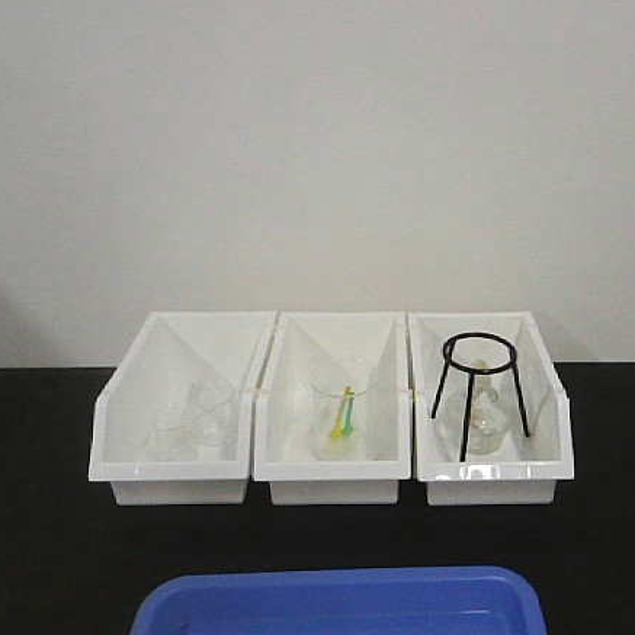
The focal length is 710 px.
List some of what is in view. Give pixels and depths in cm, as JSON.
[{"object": "glass beaker in middle bin", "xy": [342, 419], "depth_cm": 83.3}, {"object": "glass flask under tripod", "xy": [480, 425], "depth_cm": 82.0}, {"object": "glass beakers in left bin", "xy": [179, 425], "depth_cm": 85.3}, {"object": "yellow green plastic spoons", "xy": [345, 426], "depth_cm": 81.8}, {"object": "black metal tripod stand", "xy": [449, 346], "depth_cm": 88.8}]
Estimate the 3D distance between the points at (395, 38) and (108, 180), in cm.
39.4
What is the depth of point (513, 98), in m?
0.84
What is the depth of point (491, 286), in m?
0.94
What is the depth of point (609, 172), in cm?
88.2
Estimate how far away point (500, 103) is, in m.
0.85
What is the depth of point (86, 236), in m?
0.91
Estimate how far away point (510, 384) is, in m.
0.91
